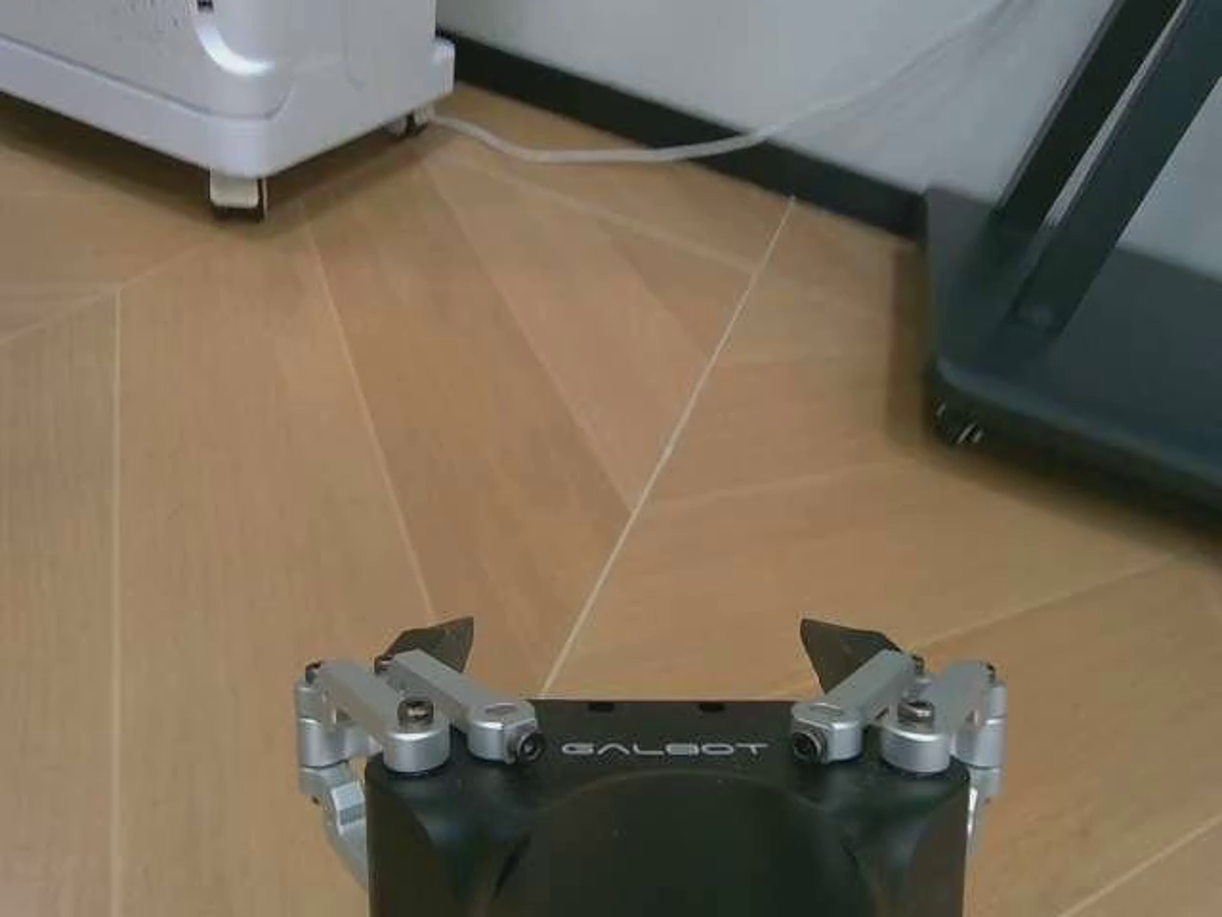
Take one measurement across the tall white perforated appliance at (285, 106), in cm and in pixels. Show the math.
Physical span ≈ 31.9 cm
Edge pixels: (44, 106), (426, 106)
Apparent span = 426 − 44 = 382 px
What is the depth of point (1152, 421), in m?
0.532
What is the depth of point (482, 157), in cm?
84.8
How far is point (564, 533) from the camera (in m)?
0.454
